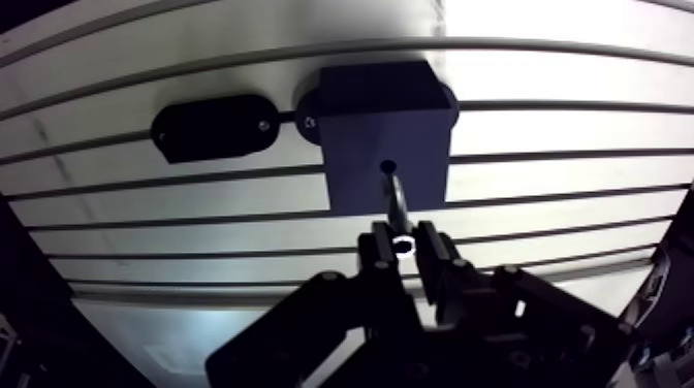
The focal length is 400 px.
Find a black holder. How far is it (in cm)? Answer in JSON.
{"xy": [212, 127], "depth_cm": 27.8}
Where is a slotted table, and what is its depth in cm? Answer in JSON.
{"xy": [568, 134], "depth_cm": 28.9}
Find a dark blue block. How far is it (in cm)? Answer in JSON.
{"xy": [356, 112], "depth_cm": 21.0}
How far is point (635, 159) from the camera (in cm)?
30.1
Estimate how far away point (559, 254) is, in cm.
39.0
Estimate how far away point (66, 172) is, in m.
0.324
